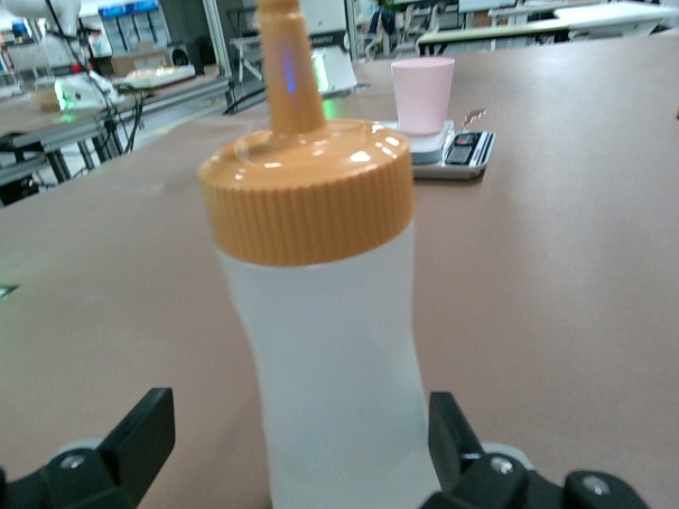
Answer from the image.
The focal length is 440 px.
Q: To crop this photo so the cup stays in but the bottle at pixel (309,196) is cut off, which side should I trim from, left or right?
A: left
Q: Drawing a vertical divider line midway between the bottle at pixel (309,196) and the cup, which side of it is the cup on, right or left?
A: right
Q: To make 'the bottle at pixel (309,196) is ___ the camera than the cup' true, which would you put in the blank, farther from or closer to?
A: closer to
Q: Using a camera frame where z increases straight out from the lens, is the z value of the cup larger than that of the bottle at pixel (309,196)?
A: yes
